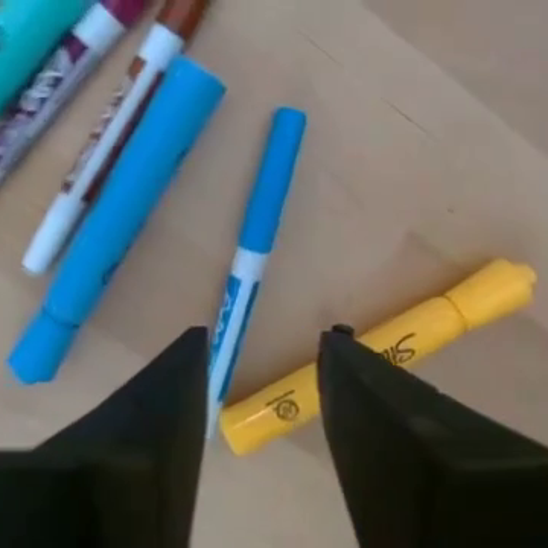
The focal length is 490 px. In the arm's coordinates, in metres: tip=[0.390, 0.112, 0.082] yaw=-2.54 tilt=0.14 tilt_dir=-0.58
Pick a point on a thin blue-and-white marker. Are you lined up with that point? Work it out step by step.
Thin blue-and-white marker: pixel (254, 244)
Going straight down, the gripper lands at: (265, 278)
Gap right in the image ≈ -0.004 m
Gap up in the image ≈ 0.015 m
Image right, in the arm's axes = (cos(yaw), sin(yaw)) = (cos(-2.54), sin(-2.54)) = (-0.824, -0.566)
Image up, in the arm's axes = (-sin(yaw), cos(yaw)) = (0.566, -0.824)
Move = gap right × image right + gap up × image up = -0.004 × (-0.824, -0.566) + 0.015 × (0.566, -0.824) = (0.012, -0.010) m
New position = tip + move = (0.390, 0.112) + (0.012, -0.010) = (0.402, 0.102) m
Length of the move = √(0.012² + (-0.010)²) = 0.016 m
Lined up (within 0.02 m)? 0.016 < 0.02, so yes
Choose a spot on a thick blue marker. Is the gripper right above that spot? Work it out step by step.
Thick blue marker: pixel (114, 226)
Going straight down, the gripper lands at: (265, 278)
Gap right in the image ≈ -0.051 m
Gap up in the image ≈ 0.021 m
Image right, in the arm's axes = (cos(yaw), sin(yaw)) = (cos(-2.54), sin(-2.54)) = (-0.824, -0.566)
Image up, in the arm's axes = (-sin(yaw), cos(yaw)) = (0.566, -0.824)
Move = gap right × image right + gap up × image up = -0.051 × (-0.824, -0.566) + 0.021 × (0.566, -0.824) = (0.054, 0.012) m
New position = tip + move = (0.390, 0.112) + (0.054, 0.012) = (0.444, 0.124) m
Length of the move = √(0.054² + 0.012²) = 0.055 m
Lined up (within 0.02 m)? 0.055 ≥ 0.02, so no
